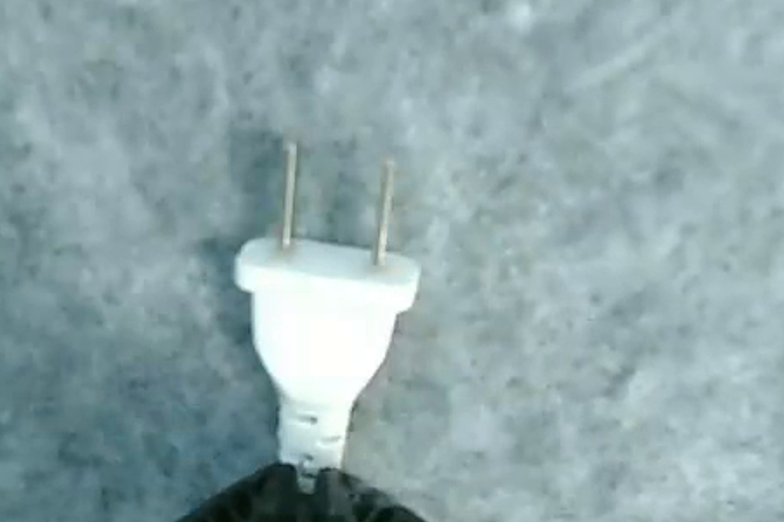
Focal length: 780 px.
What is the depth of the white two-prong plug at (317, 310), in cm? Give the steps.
Physical size ≈ 2.3 cm
Edge pixels: (235, 274), (389, 342)
Size in the image = √((389 − 235)² + (342 − 274)²) = 168 px
Distance from the camera = focal length × physical size / size in the image = 780 × 2.3 / 168 = 10.7 cm
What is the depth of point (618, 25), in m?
0.098
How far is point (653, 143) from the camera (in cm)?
10.3
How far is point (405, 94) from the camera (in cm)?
10.3
